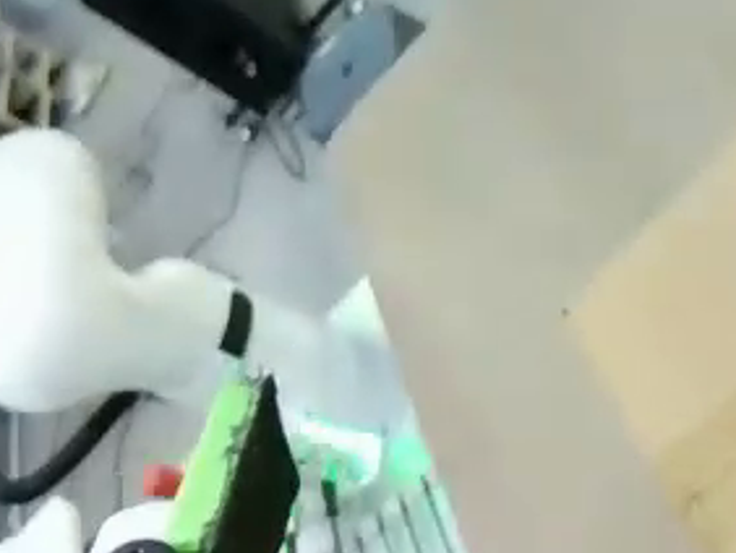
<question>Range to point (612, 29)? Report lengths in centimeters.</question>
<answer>63.2 cm or so.</answer>
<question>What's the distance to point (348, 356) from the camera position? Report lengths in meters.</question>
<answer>I'd estimate 0.823 m.</answer>
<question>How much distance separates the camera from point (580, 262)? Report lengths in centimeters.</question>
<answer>The depth is 57.3 cm.</answer>
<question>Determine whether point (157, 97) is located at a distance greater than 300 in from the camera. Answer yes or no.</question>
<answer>No.</answer>
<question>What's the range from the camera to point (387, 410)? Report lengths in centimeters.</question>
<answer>That's 81.6 cm.</answer>
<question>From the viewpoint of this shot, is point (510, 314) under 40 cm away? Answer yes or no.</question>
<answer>No.</answer>
